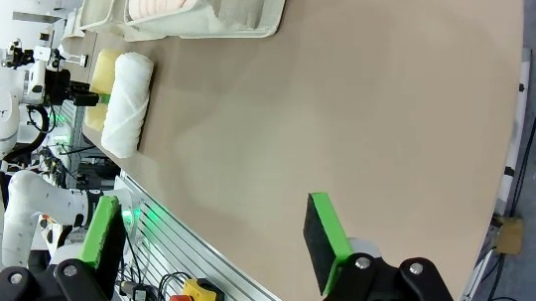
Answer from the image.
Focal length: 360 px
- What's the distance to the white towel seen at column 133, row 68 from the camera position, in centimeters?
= 69.7
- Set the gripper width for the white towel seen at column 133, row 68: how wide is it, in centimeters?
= 7.7
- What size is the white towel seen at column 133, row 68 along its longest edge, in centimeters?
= 21.8
